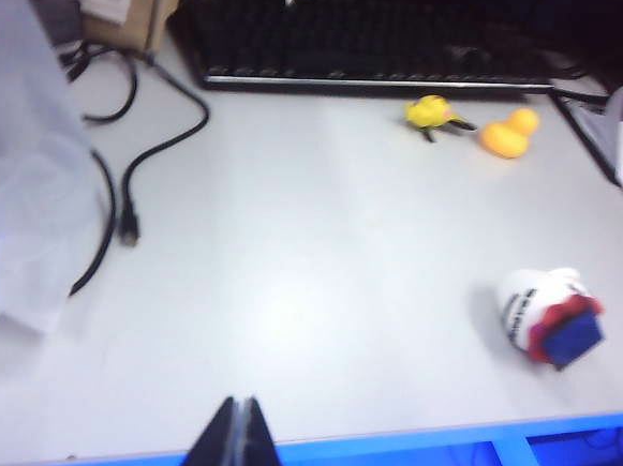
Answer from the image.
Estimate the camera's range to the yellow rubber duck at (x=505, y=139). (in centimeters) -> 47.0
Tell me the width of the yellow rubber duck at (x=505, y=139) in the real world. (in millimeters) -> 37
